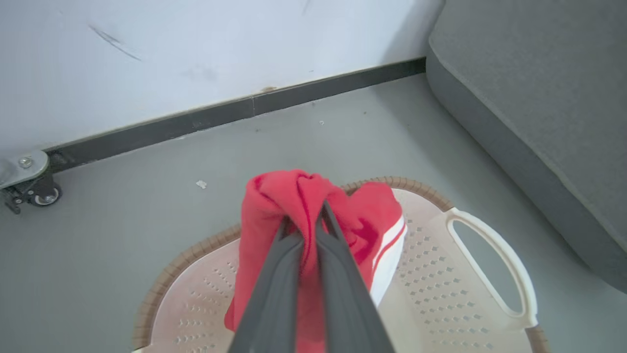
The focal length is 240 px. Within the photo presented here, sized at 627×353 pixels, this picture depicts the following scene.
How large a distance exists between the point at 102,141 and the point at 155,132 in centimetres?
7.8

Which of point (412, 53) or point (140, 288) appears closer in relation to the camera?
point (140, 288)

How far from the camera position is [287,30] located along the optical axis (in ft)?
1.208

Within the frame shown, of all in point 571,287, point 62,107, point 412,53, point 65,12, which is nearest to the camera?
point 65,12

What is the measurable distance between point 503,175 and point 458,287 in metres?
0.326

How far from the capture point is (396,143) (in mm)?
454

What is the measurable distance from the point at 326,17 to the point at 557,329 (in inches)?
22.78

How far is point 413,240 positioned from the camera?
0.861 ft

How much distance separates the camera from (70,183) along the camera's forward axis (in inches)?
12.99

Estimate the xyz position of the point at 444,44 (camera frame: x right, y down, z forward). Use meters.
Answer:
(0.221, -0.214, 0.399)

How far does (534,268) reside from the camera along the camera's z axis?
1.177 feet

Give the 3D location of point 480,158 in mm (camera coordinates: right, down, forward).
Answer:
(322, -23, 457)

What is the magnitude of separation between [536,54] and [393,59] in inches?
10.90

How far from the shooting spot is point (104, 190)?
0.333m

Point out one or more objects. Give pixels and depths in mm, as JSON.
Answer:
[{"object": "seat", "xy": [539, 98], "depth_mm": 304}]

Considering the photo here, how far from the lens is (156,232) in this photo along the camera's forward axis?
316 mm

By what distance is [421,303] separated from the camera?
272mm

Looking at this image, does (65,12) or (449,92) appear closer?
(65,12)
